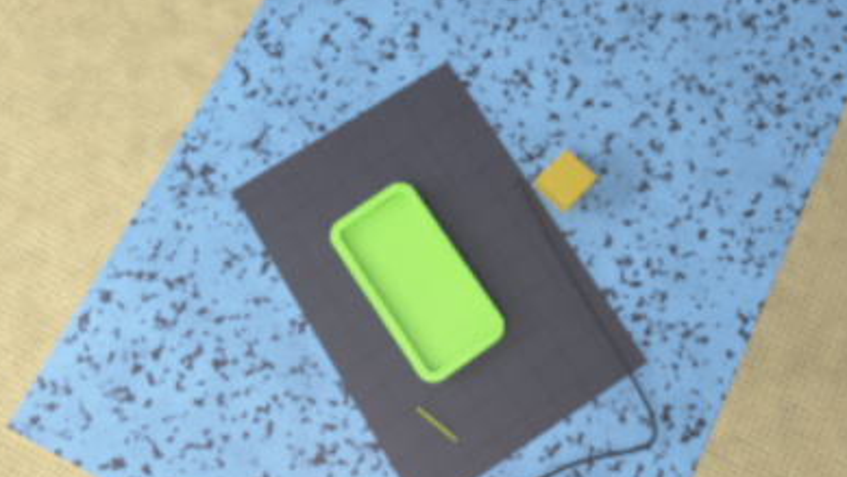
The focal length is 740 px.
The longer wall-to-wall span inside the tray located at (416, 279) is 17 cm.
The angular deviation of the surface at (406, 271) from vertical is 90°.
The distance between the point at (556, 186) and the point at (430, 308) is 17 cm.
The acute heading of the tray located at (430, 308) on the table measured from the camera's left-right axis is 56°.
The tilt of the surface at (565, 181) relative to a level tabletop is 1°.
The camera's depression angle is 81°.
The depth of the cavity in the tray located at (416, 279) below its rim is 1 cm.
